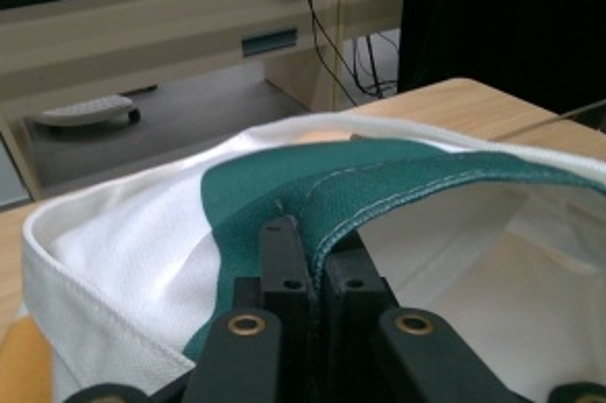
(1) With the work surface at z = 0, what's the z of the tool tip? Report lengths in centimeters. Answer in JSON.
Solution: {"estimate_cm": 20.2}
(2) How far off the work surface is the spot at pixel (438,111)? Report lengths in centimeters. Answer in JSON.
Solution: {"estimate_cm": 0.0}
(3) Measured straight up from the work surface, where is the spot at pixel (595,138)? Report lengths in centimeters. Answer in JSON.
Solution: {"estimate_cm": 3.3}
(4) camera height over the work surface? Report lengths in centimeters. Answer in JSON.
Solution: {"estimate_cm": 27.8}
